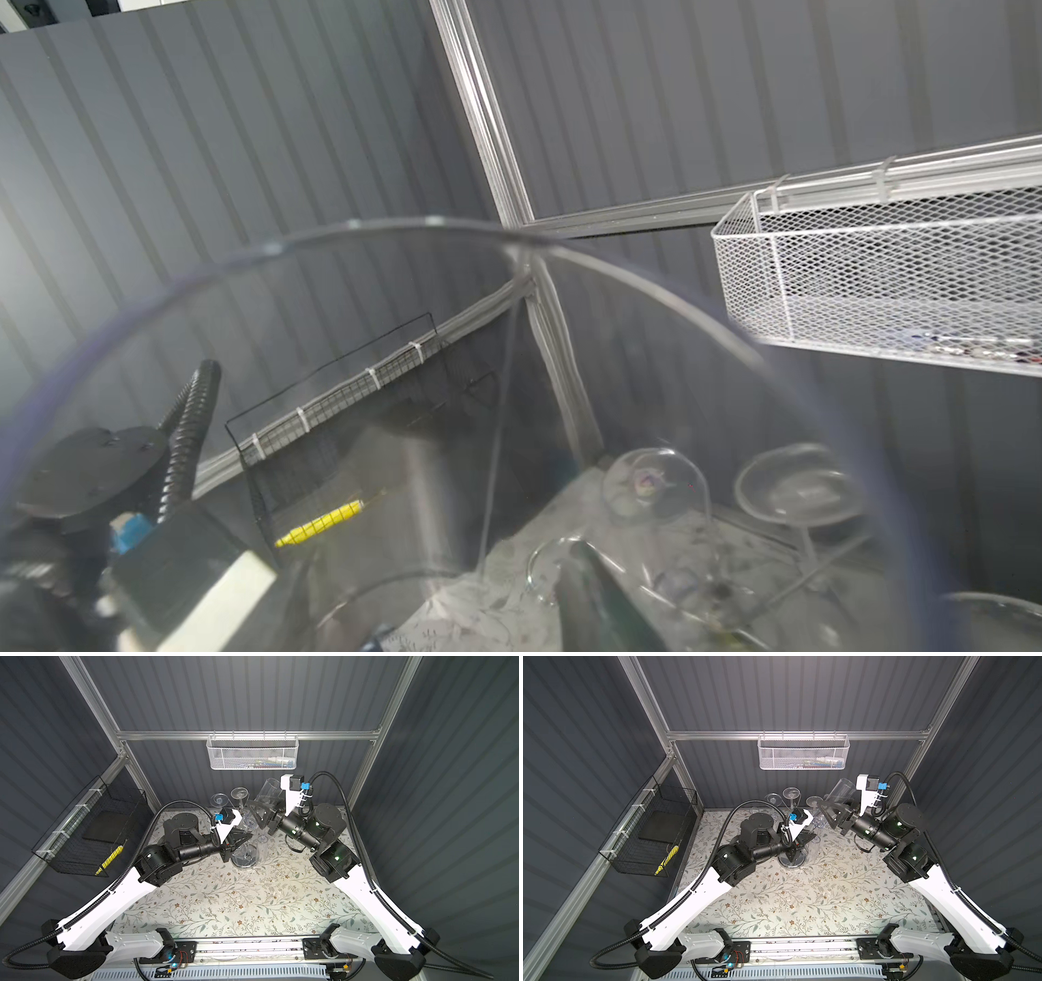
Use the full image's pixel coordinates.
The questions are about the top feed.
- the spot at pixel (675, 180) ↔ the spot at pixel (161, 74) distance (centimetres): 68.9
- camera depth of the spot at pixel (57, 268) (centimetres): 47.5
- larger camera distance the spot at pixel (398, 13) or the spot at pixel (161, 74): spot at pixel (398, 13)
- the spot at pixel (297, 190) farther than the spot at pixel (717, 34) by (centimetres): 12.2
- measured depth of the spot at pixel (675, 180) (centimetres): 63.0
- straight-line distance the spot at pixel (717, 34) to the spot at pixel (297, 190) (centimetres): 56.5
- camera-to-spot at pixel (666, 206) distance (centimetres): 63.9
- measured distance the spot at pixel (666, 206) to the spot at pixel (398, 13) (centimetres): 52.3
